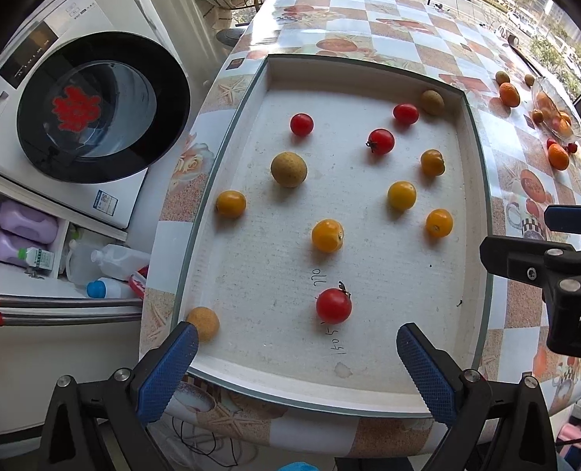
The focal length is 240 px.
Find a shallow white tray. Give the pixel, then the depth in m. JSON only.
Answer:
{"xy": [232, 362], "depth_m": 0.157}

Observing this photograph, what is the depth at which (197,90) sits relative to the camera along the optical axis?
1.023 m

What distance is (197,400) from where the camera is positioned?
0.153m

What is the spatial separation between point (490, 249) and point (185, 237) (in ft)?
0.701

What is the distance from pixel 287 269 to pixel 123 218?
897 mm

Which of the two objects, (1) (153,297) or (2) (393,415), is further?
(1) (153,297)

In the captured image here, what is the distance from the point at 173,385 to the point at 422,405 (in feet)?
0.517

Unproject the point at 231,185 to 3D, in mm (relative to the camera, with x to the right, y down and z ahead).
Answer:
(-50, -42, 196)

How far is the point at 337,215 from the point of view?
176 millimetres

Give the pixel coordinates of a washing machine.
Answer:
(80,106)

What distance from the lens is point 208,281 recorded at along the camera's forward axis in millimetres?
175

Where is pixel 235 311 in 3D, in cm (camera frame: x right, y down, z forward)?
(-4.1, 5.5, 16.7)

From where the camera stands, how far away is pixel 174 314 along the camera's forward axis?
14.1 cm

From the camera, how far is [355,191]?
0.179 meters

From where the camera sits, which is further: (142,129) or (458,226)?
(142,129)

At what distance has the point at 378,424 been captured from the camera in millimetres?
131

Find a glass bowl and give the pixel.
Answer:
(556, 106)

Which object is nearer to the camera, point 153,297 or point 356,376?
point 356,376

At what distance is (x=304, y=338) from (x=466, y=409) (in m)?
0.124

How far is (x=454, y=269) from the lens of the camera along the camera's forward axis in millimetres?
156
